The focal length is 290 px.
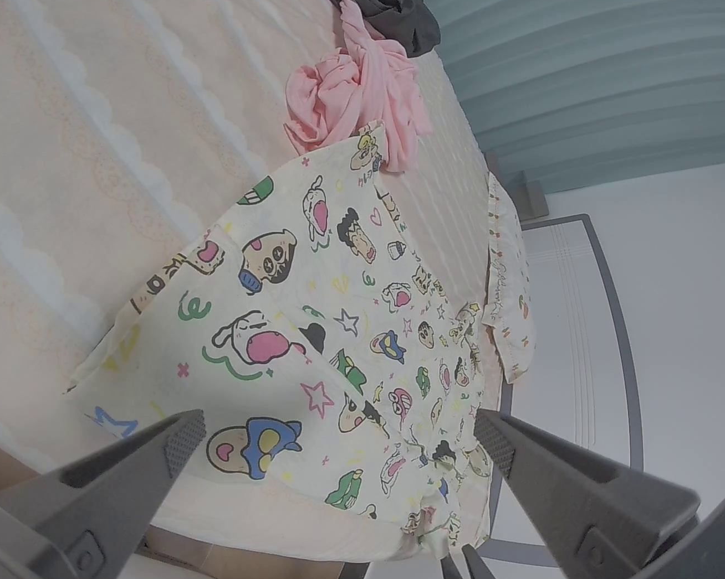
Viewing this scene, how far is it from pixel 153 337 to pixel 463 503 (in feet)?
2.274

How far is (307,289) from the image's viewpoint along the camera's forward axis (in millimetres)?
225

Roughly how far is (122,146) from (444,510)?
495mm

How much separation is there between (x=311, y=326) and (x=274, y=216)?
85 mm

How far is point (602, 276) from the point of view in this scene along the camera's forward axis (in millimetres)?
1014

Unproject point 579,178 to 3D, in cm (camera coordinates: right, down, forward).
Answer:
(129.8, -63.6, 141.4)

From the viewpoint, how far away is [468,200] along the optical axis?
0.769 metres

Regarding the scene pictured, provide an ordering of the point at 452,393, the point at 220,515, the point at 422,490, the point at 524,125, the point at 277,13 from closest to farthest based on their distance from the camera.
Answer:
the point at 220,515 → the point at 277,13 → the point at 422,490 → the point at 452,393 → the point at 524,125

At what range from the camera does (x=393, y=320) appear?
0.322 metres

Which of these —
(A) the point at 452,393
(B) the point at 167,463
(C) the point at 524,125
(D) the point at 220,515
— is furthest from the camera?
(C) the point at 524,125

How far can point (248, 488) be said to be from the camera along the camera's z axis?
159 mm

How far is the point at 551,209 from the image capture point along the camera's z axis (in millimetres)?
1431

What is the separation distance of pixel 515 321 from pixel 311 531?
0.737 m

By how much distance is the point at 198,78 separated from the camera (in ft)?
0.503

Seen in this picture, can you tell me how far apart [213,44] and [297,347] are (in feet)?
0.794

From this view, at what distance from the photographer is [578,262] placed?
111.5cm

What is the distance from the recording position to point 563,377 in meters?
0.865

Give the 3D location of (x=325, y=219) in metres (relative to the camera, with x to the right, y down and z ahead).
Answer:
(-0.033, -0.063, 0.252)

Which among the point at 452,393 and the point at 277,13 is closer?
the point at 277,13

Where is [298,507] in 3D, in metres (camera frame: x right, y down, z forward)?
(-0.046, 0.171, 0.190)

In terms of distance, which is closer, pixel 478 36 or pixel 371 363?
pixel 371 363

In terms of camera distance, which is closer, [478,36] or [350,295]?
[350,295]

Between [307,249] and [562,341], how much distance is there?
3.573 feet
